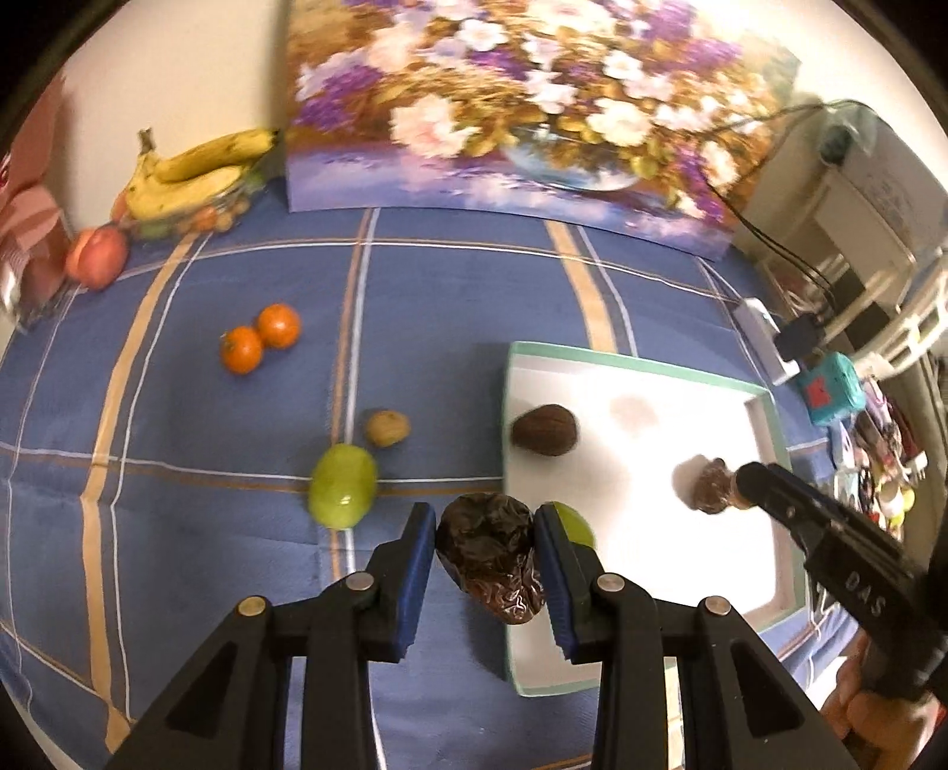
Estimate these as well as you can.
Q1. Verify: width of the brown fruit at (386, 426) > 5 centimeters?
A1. nope

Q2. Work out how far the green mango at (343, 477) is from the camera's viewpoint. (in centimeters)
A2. It's roughly 18.7 centimeters from the lens.

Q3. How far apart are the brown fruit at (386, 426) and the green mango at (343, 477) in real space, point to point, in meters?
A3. Approximately 0.045 meters.

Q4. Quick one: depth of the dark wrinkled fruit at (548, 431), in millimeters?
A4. 229 millimeters from the camera.

